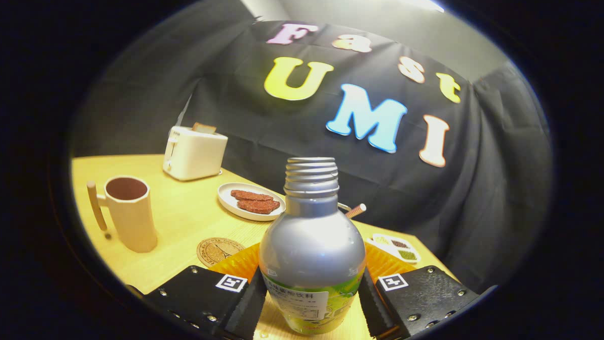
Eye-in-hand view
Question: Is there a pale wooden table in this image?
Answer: Yes

